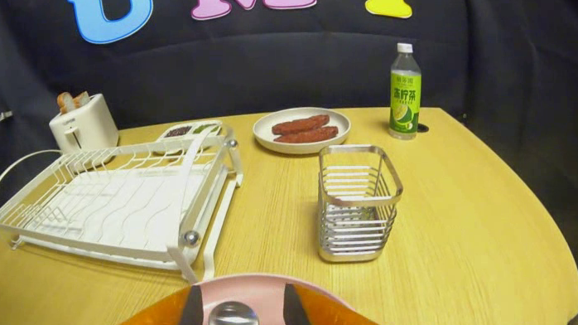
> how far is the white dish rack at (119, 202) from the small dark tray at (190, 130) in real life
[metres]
Around 0.297 m.
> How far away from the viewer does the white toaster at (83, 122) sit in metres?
The camera is 0.460 m from the white toaster at (83, 122).
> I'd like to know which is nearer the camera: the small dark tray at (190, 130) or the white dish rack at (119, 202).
The nearer one is the white dish rack.
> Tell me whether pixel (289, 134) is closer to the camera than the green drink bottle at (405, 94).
no
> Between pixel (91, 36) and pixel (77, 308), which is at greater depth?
Pixel (91, 36), it's more distant.
